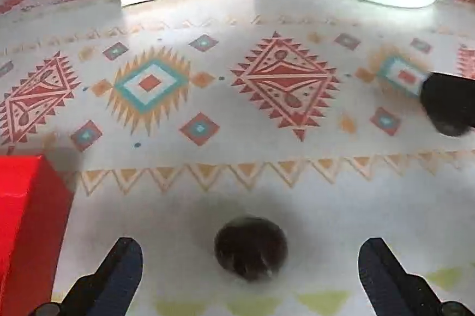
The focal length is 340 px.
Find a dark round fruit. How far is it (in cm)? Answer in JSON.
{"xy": [251, 247], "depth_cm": 12.3}
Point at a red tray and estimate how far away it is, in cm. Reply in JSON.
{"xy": [14, 201], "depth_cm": 15.0}
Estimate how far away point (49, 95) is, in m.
0.208
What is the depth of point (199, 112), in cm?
19.7
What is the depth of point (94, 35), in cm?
25.7
